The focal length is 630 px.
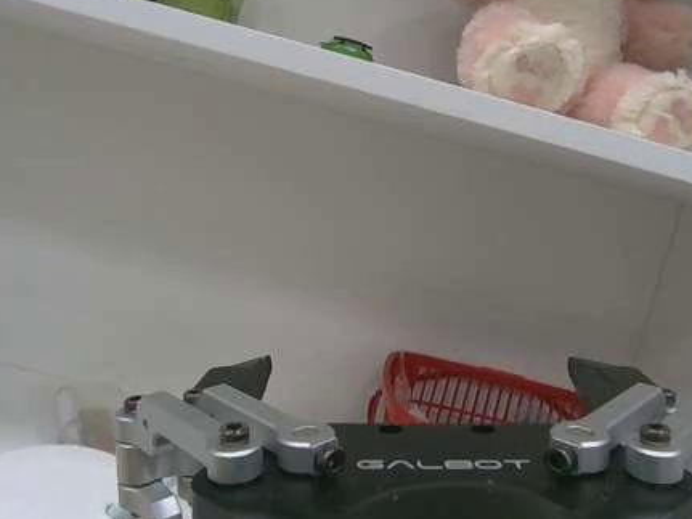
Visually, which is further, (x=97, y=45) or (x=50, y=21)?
(x=97, y=45)

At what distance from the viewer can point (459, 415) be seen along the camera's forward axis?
62.8cm

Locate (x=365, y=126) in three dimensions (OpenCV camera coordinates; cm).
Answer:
(1.9, -12.8, 59.8)

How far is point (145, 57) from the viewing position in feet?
1.869

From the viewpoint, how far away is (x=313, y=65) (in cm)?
36.2

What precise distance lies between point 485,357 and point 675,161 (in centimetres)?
31.7

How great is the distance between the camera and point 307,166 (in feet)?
1.989

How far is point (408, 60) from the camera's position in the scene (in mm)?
590

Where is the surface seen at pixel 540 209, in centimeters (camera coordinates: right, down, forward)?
(19.2, -4.9, 60.7)

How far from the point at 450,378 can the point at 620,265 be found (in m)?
0.205

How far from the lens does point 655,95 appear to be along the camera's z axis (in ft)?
1.314

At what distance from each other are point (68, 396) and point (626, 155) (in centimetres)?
51.4

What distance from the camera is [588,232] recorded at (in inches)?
23.98

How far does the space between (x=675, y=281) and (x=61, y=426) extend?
0.567 meters

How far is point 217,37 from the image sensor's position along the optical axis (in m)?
0.364

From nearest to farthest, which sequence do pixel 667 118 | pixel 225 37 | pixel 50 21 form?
pixel 225 37 < pixel 667 118 < pixel 50 21

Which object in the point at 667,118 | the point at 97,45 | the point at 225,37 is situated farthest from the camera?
the point at 97,45

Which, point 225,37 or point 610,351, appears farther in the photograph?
point 610,351

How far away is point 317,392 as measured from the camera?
0.644 meters

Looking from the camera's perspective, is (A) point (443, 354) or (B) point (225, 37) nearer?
(B) point (225, 37)

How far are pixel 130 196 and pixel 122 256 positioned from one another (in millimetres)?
59

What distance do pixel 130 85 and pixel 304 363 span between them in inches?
12.44

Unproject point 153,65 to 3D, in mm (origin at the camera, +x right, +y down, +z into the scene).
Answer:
(-181, -183, 595)
